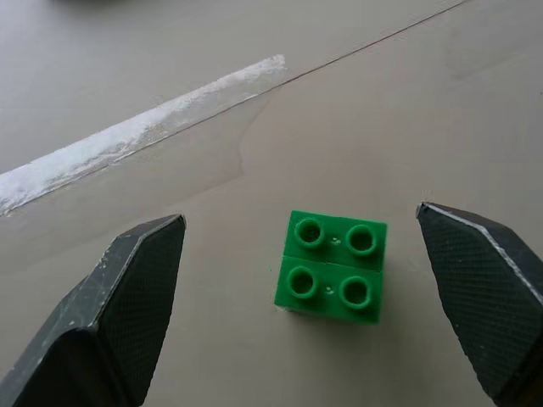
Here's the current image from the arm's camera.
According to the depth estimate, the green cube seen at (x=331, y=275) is 4.0 inches from the camera.
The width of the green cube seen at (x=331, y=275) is 1.2 inches.
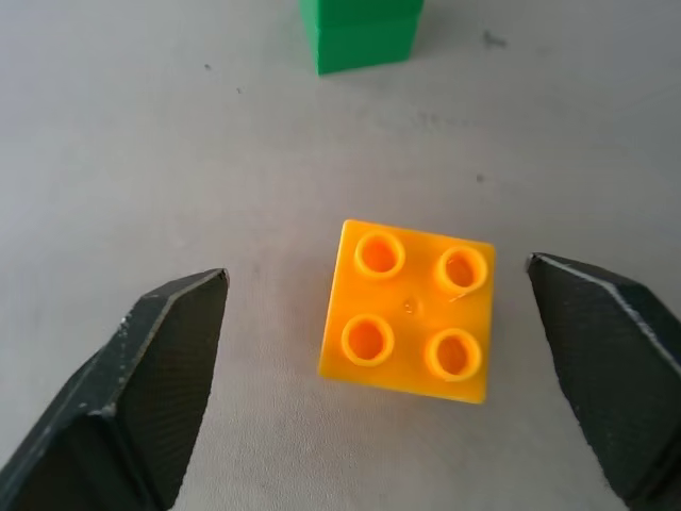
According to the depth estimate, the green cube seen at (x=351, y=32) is 5.2 inches from the camera.
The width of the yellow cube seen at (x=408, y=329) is 1.4 inches.
